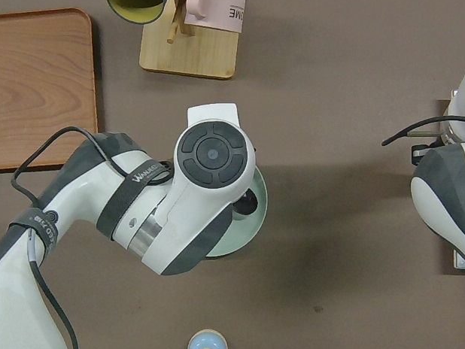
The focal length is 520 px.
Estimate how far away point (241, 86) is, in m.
0.876
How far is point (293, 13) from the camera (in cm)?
88.1
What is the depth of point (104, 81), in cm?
87.3
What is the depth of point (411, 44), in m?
0.878
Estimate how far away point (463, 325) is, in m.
0.838
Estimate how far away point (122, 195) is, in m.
0.528
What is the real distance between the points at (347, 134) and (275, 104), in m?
0.130
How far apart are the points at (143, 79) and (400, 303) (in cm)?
56.7
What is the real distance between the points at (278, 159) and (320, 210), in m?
0.110
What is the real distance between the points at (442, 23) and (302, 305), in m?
0.534
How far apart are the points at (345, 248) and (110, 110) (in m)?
0.454
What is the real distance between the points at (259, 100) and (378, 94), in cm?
20.2
